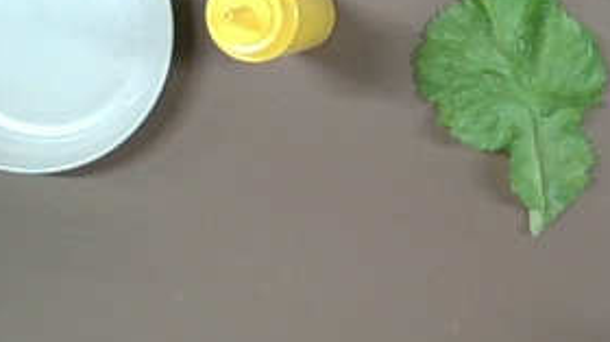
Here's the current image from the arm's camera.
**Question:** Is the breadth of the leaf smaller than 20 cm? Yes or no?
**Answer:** yes

